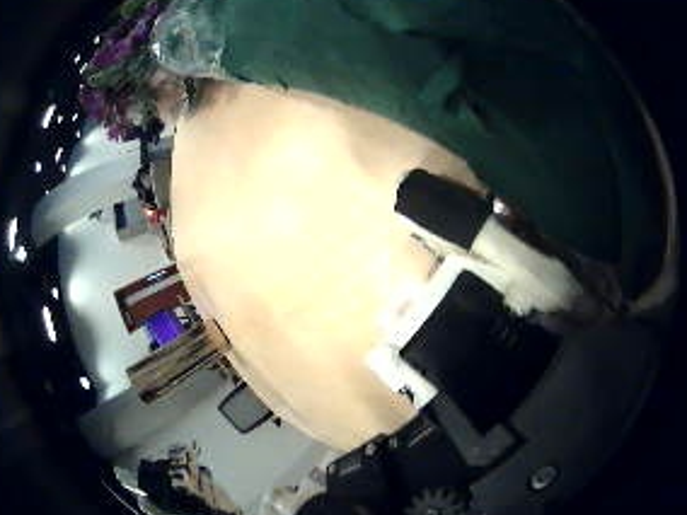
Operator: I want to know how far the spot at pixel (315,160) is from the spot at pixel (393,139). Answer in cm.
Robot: About 3.8 cm
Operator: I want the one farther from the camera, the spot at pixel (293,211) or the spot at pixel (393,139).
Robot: The spot at pixel (293,211)
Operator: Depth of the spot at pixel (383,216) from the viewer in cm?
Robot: About 7.3 cm
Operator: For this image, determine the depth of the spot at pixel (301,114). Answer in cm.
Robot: About 7.4 cm
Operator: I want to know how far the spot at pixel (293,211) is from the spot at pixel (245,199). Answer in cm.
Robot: About 5.5 cm
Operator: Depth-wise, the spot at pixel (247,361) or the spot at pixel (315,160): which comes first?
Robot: The spot at pixel (315,160)
